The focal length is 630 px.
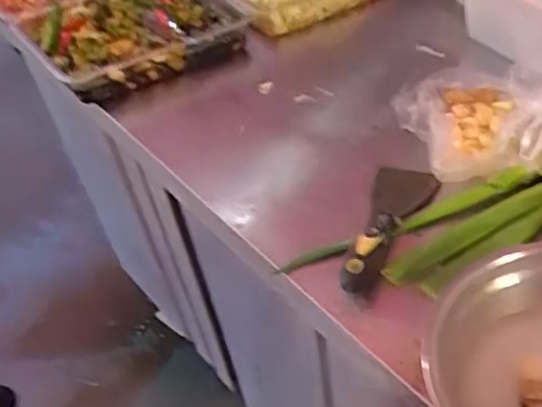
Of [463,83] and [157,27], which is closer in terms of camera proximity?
[463,83]

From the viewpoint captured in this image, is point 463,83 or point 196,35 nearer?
point 463,83

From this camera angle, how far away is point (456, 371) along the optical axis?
49.6cm

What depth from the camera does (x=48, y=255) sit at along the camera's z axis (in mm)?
2013

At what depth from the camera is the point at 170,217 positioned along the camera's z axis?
3.068 ft

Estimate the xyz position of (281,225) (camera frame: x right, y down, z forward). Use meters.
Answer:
(0.013, 0.024, 0.661)

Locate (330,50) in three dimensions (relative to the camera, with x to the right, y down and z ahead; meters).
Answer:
(0.097, -0.228, 1.008)

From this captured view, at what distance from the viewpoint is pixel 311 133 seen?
2.610 feet

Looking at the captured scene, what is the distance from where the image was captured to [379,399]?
0.58 meters

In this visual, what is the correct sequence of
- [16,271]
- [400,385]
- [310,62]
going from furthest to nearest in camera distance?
[16,271]
[310,62]
[400,385]

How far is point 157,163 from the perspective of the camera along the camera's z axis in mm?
783

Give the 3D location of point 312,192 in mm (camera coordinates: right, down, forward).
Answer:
(47, -10, 687)

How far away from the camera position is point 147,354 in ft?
5.03

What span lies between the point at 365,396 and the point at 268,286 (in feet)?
0.49

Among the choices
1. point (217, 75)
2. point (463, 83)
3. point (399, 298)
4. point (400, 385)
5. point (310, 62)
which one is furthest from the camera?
point (310, 62)

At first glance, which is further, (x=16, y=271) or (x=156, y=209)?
(x=16, y=271)

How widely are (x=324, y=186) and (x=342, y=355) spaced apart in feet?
0.61

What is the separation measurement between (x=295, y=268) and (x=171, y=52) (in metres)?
0.37

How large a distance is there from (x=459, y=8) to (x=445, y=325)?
57.2 cm

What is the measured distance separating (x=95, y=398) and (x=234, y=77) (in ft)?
3.08

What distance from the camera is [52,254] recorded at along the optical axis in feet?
6.57

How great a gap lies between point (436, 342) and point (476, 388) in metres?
0.06

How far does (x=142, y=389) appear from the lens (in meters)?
1.48
